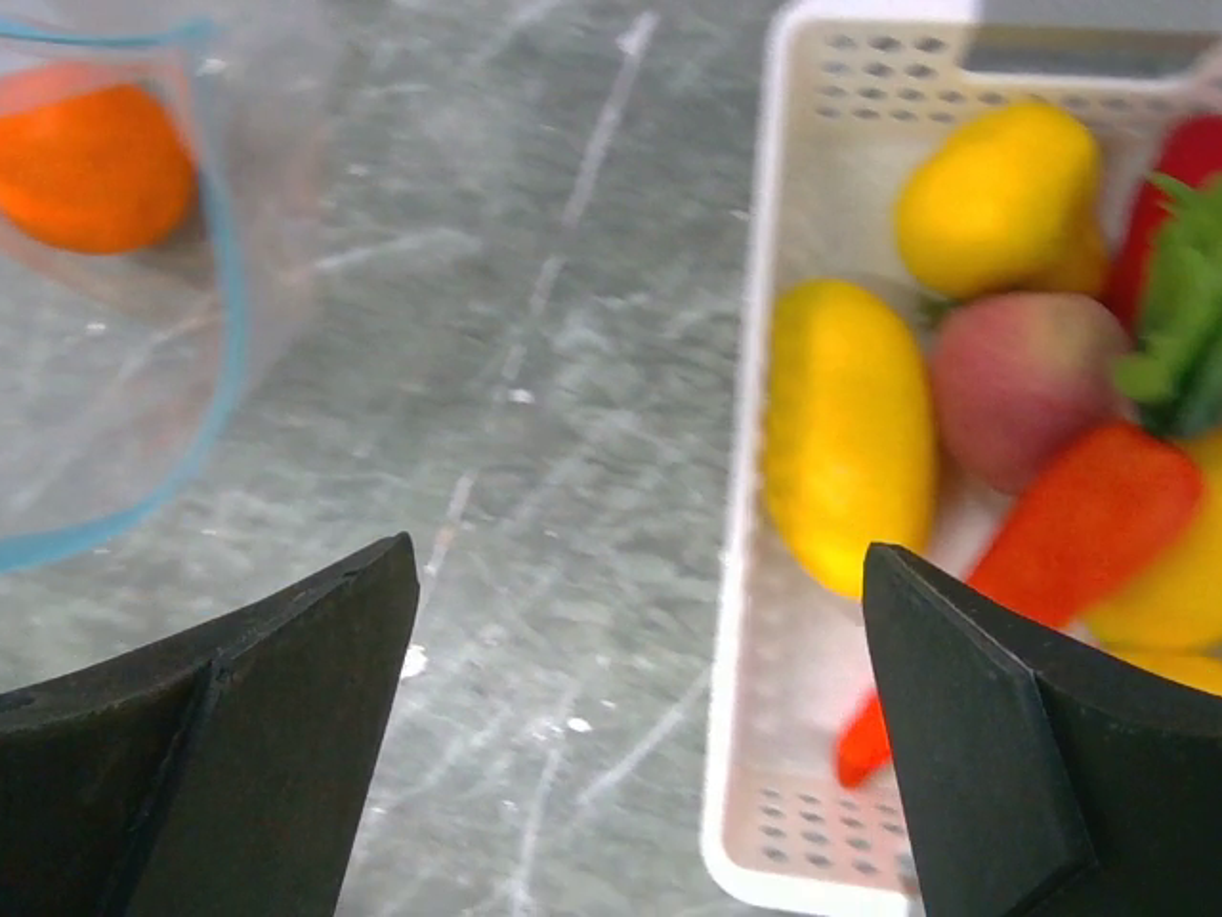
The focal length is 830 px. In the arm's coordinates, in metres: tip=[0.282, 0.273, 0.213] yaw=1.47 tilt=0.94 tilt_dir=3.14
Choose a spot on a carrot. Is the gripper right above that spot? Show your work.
Carrot: pixel (1104, 511)
Spot straight below the gripper: (721, 528)
Error right in the picture: about 0.124 m
Error up in the picture: about 0.008 m
Picture right, in the arm's axes = (cos(yaw), sin(yaw)) = (cos(1.47), sin(1.47)) = (0.101, 0.995)
Picture up, in the arm's axes = (-sin(yaw), cos(yaw)) = (-0.995, 0.101)
Move = error right * picture right + error up * picture up = 0.124 * (0.101, 0.995) + 0.008 * (-0.995, 0.101) = (0.005, 0.124) m
Target = tip + move = (0.282, 0.273) + (0.005, 0.124) = (0.287, 0.397) m
Distance to move = sqrt(0.005^2 + 0.124^2) = 0.124 m
Lined up (within 0.02 m)? 0.124 >= 0.02, so no
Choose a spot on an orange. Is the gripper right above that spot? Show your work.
Orange: pixel (75, 144)
Spot straight below the gripper: (721, 528)
Error right in the picture: about -0.231 m
Error up in the picture: about 0.141 m
Picture right, in the arm's axes = (cos(yaw), sin(yaw)) = (cos(1.47), sin(1.47)) = (0.101, 0.995)
Picture up, in the arm's axes = (-sin(yaw), cos(yaw)) = (-0.995, 0.101)
Move = error right * picture right + error up * picture up = -0.231 * (0.101, 0.995) + 0.141 * (-0.995, 0.101) = (-0.164, -0.216) m
Target = tip + move = (0.282, 0.273) + (-0.164, -0.216) = (0.118, 0.057) m
Distance to move = sqrt((-0.164)^2 + (-0.216)^2) = 0.271 m
Lined up (within 0.02 m)? 0.271 >= 0.02, so no
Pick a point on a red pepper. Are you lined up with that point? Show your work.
Red pepper: pixel (1215, 144)
Spot straight below the gripper: (721, 528)
Error right in the picture: about 0.178 m
Error up in the picture: about 0.137 m
Picture right, in the arm's axes = (cos(yaw), sin(yaw)) = (cos(1.47), sin(1.47)) = (0.101, 0.995)
Picture up, in the arm's axes = (-sin(yaw), cos(yaw)) = (-0.995, 0.101)
Move = error right * picture right + error up * picture up = 0.178 * (0.101, 0.995) + 0.137 * (-0.995, 0.101) = (-0.118, 0.191) m
Target = tip + move = (0.282, 0.273) + (-0.118, 0.191) = (0.164, 0.464) m
Distance to move = sqrt((-0.118)^2 + 0.191^2) = 0.225 m
Lined up (within 0.02 m)? 0.225 >= 0.02, so no
